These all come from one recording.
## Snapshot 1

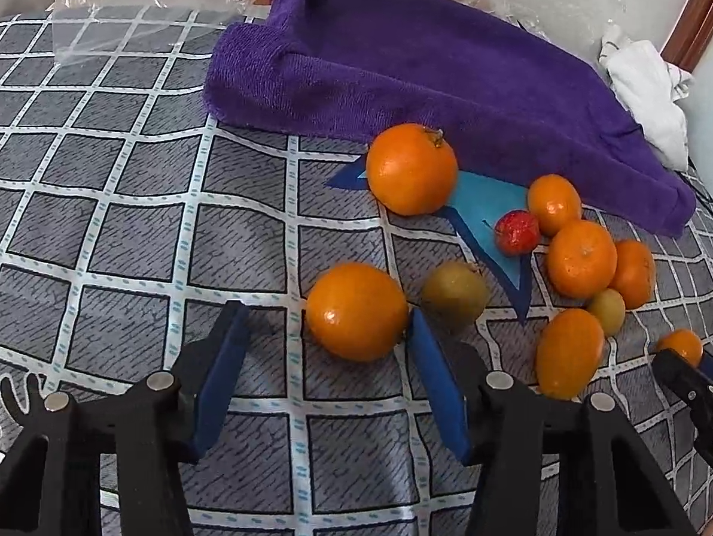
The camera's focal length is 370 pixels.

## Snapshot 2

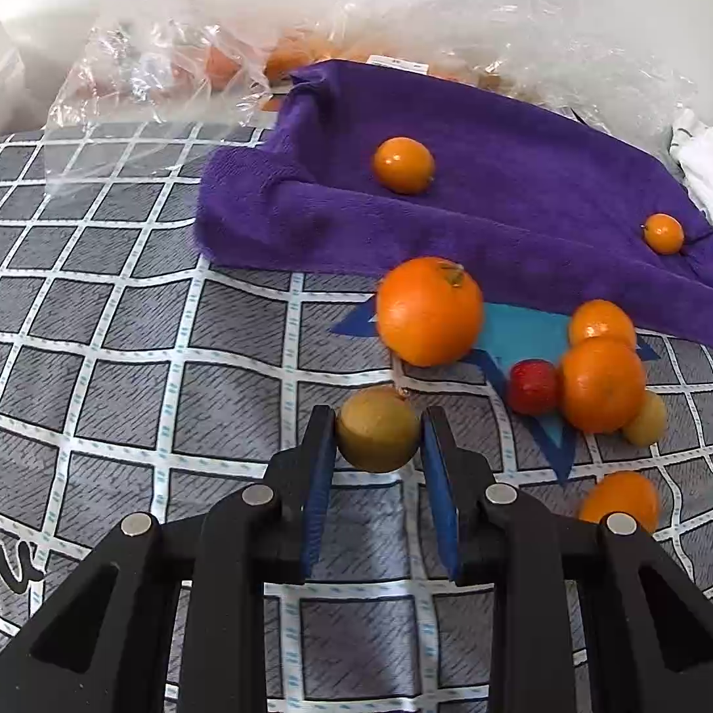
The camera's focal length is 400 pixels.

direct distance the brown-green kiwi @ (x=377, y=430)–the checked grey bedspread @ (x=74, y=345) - 12.9 cm
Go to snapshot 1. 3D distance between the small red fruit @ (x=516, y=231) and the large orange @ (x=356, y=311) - 9.8 cm
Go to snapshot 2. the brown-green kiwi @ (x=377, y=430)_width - 2.4 cm
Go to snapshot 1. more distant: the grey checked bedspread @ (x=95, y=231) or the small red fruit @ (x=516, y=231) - the small red fruit
